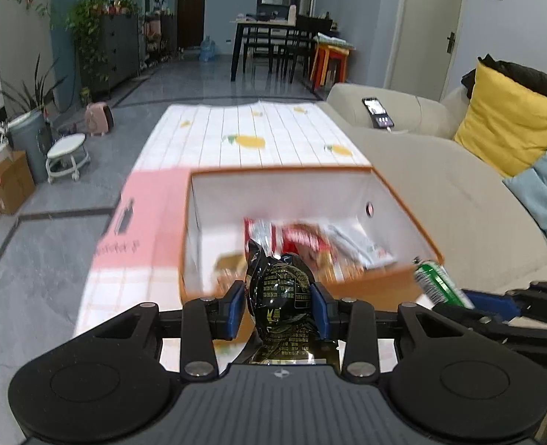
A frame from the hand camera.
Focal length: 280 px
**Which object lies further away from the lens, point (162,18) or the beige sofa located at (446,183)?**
Point (162,18).

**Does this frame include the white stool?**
Yes.

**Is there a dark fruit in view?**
No.

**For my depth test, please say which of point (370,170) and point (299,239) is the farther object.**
Point (370,170).

